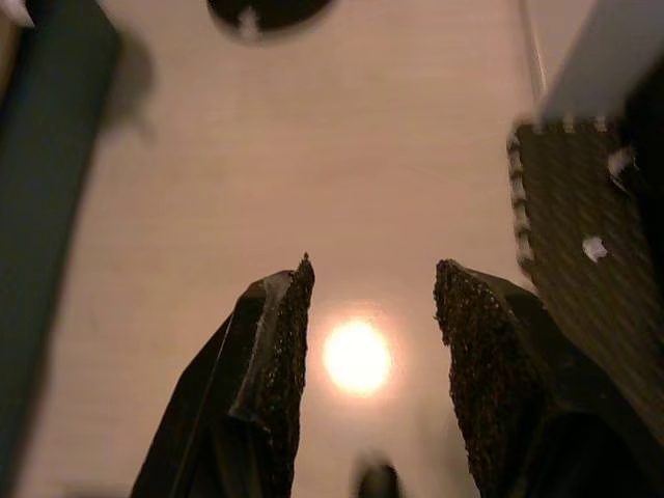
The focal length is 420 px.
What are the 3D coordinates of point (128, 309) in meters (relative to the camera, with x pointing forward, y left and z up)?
(0.841, 0.407, -0.129)

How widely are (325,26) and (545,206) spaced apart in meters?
0.66

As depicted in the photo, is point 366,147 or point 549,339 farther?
point 366,147

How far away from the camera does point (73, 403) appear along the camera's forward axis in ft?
2.68

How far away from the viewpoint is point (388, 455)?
2.199 ft

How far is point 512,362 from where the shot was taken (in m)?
0.07

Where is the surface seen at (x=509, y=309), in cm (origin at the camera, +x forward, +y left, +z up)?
(7.3, -3.1, -1.1)

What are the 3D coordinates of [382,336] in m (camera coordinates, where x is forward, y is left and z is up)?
(0.747, -0.090, -0.162)

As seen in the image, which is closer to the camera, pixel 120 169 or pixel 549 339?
pixel 549 339

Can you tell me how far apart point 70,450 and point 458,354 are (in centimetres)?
95.3

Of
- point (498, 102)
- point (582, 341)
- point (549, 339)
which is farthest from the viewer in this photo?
point (498, 102)

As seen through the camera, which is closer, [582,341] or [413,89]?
[582,341]

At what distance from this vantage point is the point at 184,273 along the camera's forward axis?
0.84m

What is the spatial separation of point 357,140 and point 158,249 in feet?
1.55

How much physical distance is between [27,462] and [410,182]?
917mm

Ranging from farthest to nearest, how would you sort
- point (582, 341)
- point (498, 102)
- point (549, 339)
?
point (498, 102) > point (582, 341) > point (549, 339)

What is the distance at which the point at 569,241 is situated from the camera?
0.76 metres

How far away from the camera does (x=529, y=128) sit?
2.795 ft

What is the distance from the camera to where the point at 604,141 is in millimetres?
829

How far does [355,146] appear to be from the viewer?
0.89 meters

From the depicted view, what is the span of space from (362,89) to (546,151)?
40.5 centimetres

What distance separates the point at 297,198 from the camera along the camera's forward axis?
86.6 centimetres

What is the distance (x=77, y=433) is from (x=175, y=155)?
59.5 centimetres
